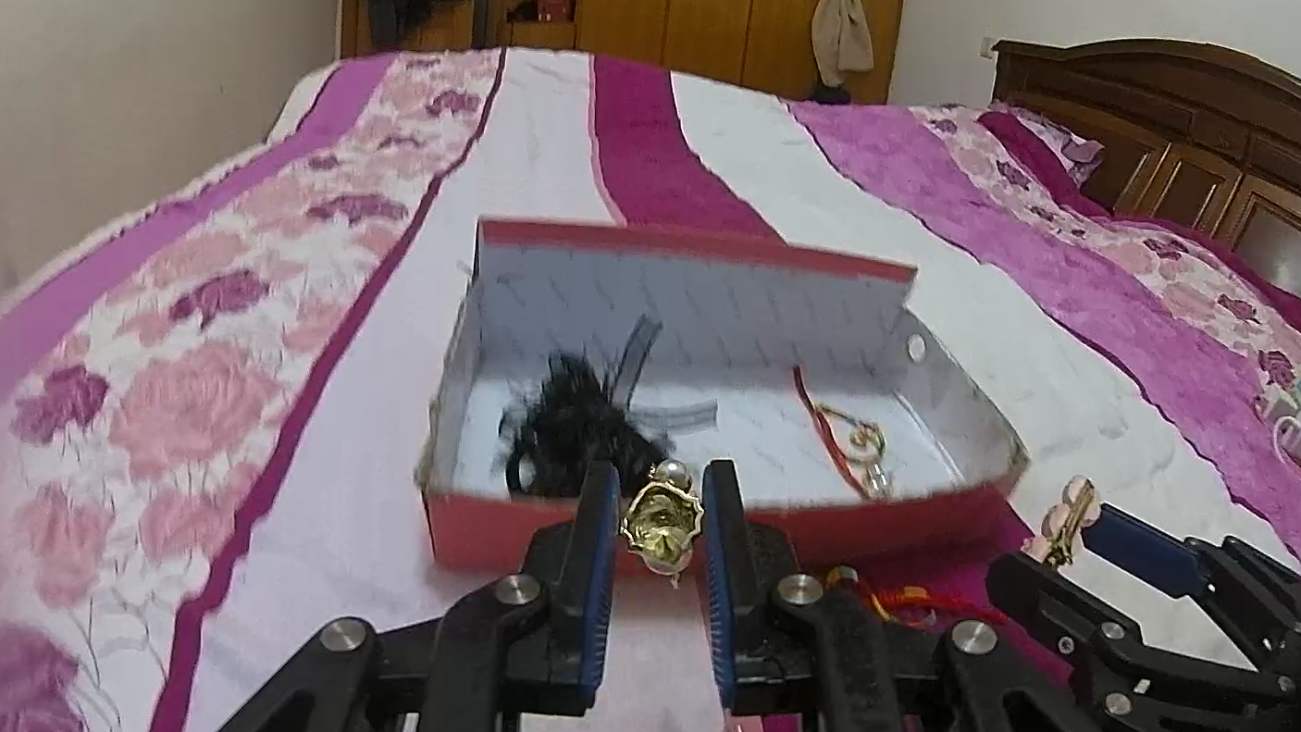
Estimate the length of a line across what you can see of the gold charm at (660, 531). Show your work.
True size ≈ 2.0 cm
Edge pixels: (643, 560), (691, 484)
Size in pixels = √((691 − 643)² + (560 − 484)²) = 90 px
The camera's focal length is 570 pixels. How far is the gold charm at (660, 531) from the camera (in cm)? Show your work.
Depth = focal length × true size ÷ size in pixels = 570 × 2.0 ÷ 90 = 12.7 cm
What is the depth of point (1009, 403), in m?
0.350
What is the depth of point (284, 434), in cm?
23.9
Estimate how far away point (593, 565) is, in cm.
8.6
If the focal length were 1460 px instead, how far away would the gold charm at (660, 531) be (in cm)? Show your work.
Depth = focal length × true size ÷ size in pixels = 1460 × 2.0 ÷ 90 = 32.4 cm
